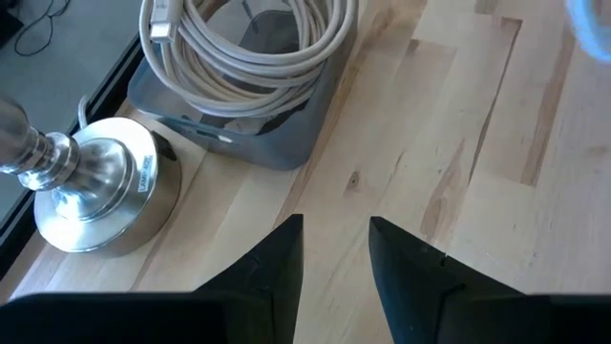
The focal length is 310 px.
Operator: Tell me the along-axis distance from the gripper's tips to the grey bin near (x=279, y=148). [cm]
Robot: 13.2
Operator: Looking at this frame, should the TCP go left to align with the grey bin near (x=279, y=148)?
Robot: Yes.
